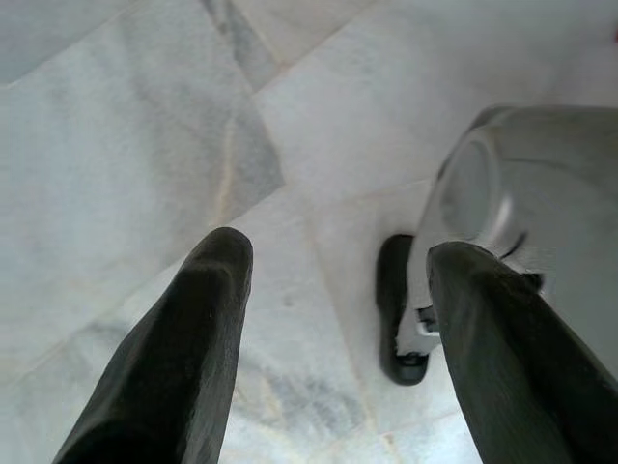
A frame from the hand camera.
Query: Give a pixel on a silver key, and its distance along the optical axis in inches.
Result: no silver key visible
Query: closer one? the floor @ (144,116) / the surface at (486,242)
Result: the surface at (486,242)
